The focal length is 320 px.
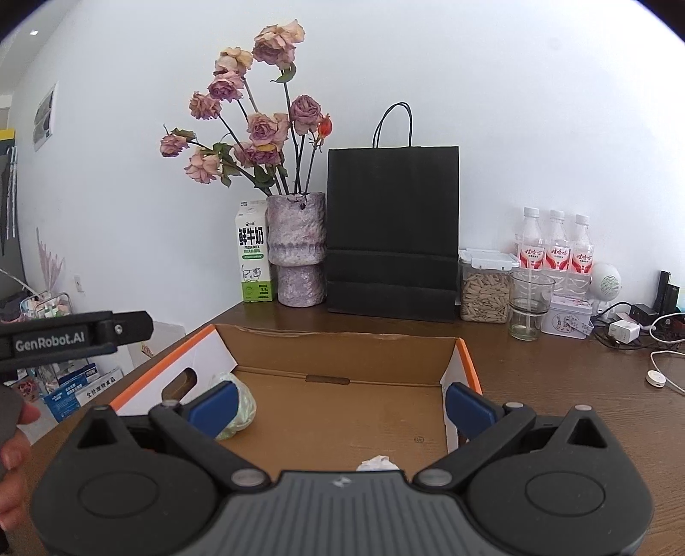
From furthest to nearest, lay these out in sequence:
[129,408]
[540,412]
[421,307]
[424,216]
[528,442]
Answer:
[421,307]
[424,216]
[540,412]
[129,408]
[528,442]

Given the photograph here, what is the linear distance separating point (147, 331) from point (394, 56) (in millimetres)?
719

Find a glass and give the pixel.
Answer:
(528, 305)

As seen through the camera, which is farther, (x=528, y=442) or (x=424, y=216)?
(x=424, y=216)

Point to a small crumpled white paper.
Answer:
(378, 462)

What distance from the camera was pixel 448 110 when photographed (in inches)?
21.71

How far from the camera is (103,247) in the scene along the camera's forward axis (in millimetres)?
1026

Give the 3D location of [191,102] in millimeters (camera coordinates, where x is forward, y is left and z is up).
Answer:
(494, 310, 420)

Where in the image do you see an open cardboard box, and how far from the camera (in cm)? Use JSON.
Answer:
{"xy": [342, 341], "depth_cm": 39.4}

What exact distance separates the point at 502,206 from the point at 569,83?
14.28 inches

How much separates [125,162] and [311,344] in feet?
3.389

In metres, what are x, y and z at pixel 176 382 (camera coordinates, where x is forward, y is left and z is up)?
(0.329, 0.194, -0.086)

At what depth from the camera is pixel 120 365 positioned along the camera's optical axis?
4.120 feet

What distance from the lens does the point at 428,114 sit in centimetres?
56.8

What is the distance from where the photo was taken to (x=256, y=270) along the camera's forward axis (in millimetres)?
711

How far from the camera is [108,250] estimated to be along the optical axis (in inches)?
40.14

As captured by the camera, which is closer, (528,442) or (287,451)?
(528,442)

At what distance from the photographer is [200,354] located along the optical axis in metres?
0.377

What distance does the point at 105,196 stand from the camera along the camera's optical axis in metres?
0.935

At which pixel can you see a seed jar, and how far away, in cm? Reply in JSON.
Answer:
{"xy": [485, 291], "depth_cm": 55.6}

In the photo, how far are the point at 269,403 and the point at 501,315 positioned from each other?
0.452 meters
